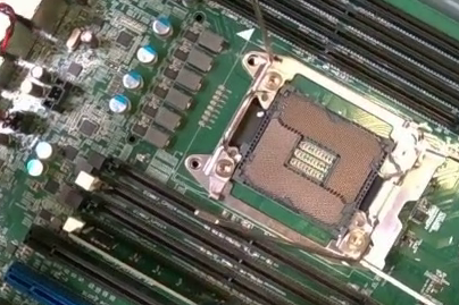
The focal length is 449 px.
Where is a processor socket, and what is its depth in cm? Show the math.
Location: (307, 157)
Edge pixels: (230, 121), (399, 217)
Size in pixels = sqrt((399 - 230)**2 + (217 - 121)**2) = 194 px
Physical size ~ 8.7 cm
Depth = focal length * physical size / size in pixels = 449 * 8.7 / 194 = 20.1 cm
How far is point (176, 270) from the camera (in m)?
0.21
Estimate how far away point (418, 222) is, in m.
0.21
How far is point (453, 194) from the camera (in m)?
0.21
